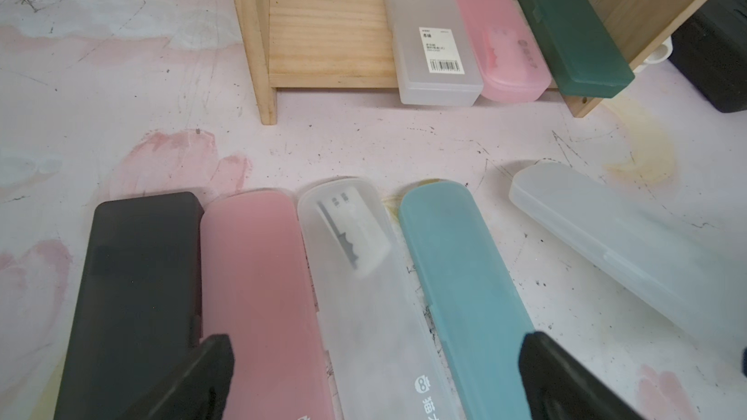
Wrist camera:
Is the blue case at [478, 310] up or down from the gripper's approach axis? down
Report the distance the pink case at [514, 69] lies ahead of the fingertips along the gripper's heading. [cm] approximately 24.2 cm
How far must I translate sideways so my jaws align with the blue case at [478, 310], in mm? right by 84 mm
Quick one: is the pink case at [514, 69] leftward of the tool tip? no
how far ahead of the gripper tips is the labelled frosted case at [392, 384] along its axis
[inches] approximately 2.7 in
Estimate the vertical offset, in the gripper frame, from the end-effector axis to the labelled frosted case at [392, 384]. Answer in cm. down by 13.2 cm
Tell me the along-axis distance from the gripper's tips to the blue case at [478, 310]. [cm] approximately 11.6 cm
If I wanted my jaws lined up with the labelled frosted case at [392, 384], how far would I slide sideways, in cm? right by 1.2 cm
